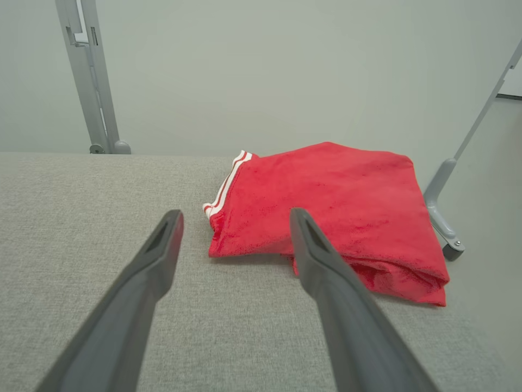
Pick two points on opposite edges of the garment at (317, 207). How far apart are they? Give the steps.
Physical size ~ 20.3 cm
Edges: (221, 187), (434, 233)
Size in pixels = sqrt((434 - 221)**2 + (233 - 187)**2) = 218 px
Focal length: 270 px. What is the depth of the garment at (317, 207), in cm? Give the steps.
Depth = focal length * physical size / size in pixels = 270 * 20.3 / 218 = 25.1 cm
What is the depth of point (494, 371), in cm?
19.5
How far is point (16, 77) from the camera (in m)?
0.544
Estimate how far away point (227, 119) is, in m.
0.634
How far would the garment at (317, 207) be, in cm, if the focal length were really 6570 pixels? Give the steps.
Depth = focal length * physical size / size in pixels = 6570 * 20.3 / 218 = 611.8 cm
